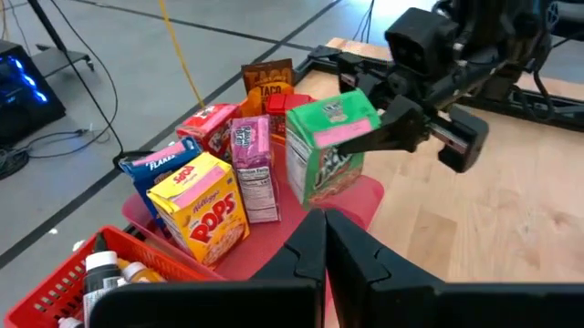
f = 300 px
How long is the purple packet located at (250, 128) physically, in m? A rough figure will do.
Roughly 0.13 m.
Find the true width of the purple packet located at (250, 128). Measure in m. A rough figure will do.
I'd say 0.04 m.
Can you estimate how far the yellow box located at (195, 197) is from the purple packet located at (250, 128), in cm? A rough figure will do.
Roughly 10 cm in a straight line.
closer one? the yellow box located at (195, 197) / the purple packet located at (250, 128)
The yellow box is in front.
